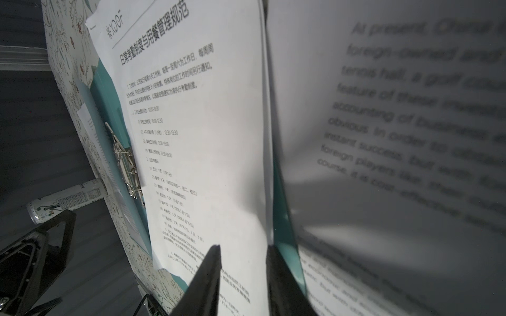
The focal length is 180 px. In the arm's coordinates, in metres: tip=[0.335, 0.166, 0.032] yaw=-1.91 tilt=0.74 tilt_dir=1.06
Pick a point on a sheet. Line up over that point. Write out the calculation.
Sheet: at (389, 83)
Spot straight below the gripper: (263, 233)
Gap right in the image ≈ 0.043 m
Gap up in the image ≈ 0.081 m
Image right, in the arm's axes = (cos(yaw), sin(yaw)) = (cos(-1.91), sin(-1.91)) = (-0.333, -0.943)
Image up, in the arm's axes = (-sin(yaw), cos(yaw)) = (0.943, -0.333)
Move = gap right · image right + gap up · image up = 0.043 · (-0.333, -0.943) + 0.081 · (0.943, -0.333) = (0.062, -0.068) m
New position = tip + move = (0.335, 0.166) + (0.062, -0.068) = (0.397, 0.098) m
Length of the move = √(0.062² + (-0.068)²) = 0.092 m
Lined up to begin with (within 0.02 m)? 0.092 ≥ 0.02, so no
